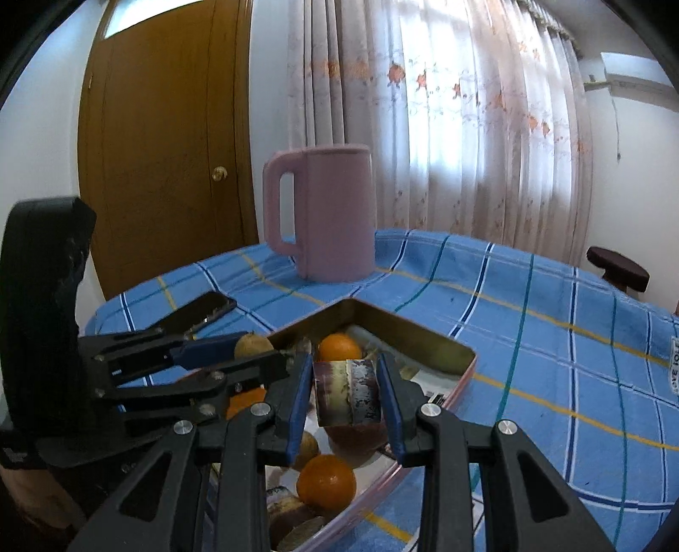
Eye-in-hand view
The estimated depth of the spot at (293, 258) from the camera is 19 inches.
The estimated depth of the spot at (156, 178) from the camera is 29 inches.
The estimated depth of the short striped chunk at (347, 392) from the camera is 4 inches.
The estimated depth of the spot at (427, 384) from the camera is 8 inches.
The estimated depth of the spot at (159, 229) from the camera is 32 inches.
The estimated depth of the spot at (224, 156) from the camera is 33 inches.
